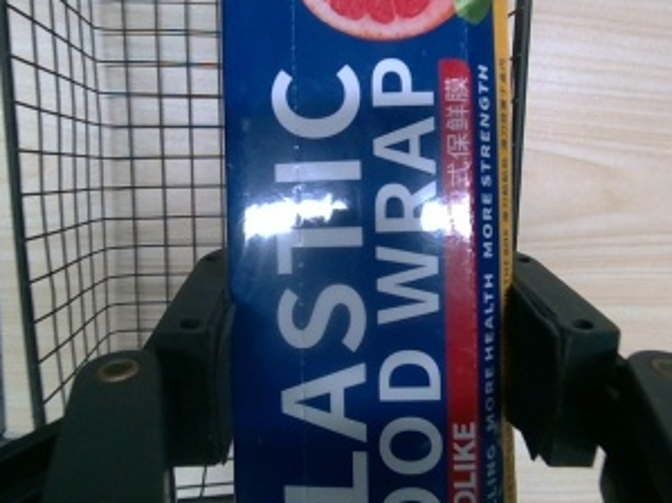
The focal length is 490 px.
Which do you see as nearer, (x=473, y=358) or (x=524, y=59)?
(x=473, y=358)

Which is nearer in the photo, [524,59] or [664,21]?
[524,59]

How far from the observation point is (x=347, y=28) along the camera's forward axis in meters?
0.08

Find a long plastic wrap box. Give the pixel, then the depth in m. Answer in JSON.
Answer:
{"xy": [367, 241], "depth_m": 0.080}

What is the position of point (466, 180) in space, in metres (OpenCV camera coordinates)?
(0.021, -0.011, 0.080)

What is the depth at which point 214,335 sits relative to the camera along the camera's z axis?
73mm

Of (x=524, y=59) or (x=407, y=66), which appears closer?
(x=407, y=66)

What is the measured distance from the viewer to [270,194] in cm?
8.0

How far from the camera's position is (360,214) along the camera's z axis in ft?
0.26

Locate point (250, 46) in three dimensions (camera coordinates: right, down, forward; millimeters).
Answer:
(-14, -33, 78)

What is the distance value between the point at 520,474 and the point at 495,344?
0.718 feet

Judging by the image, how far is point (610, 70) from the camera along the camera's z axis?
234 millimetres

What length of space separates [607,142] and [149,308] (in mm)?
230

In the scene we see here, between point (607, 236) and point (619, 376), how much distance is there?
0.661 ft

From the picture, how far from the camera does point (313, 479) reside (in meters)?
0.08

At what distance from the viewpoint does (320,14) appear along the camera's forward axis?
7.8 centimetres

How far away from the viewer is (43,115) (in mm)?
199

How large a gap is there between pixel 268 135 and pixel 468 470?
64mm
